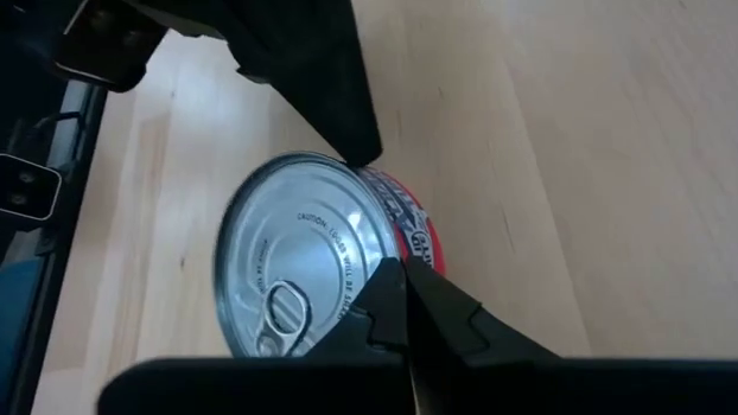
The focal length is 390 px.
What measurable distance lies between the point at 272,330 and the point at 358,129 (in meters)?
0.072

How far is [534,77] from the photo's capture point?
0.597 ft

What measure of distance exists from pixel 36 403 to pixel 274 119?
0.784 ft

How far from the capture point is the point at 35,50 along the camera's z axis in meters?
0.126

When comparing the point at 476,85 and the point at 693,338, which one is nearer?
the point at 693,338

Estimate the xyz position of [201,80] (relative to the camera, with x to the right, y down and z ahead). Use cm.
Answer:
(-12.9, -9.8, 29.6)

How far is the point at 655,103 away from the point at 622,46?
0.032 meters

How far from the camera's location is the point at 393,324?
0.224 feet

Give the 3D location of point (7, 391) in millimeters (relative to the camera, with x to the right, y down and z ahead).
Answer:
(-242, 124, 255)

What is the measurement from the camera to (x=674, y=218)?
14.0 centimetres

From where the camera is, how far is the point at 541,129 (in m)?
0.172

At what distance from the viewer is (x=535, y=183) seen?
16.5cm

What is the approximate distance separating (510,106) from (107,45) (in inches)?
6.67

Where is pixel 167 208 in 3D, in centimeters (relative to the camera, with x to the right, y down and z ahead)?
(-13.6, 0.0, 25.8)

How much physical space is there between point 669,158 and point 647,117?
19mm

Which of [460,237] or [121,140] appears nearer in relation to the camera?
[460,237]

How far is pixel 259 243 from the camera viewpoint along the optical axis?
13.7cm

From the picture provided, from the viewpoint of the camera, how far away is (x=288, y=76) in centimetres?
11.4

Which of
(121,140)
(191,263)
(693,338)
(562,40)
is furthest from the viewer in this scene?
(121,140)

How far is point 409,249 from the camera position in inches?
4.50

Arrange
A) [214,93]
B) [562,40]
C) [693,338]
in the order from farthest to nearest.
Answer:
[214,93] → [562,40] → [693,338]

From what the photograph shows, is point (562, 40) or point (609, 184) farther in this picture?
point (562, 40)

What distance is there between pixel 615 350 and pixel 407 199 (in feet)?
0.294
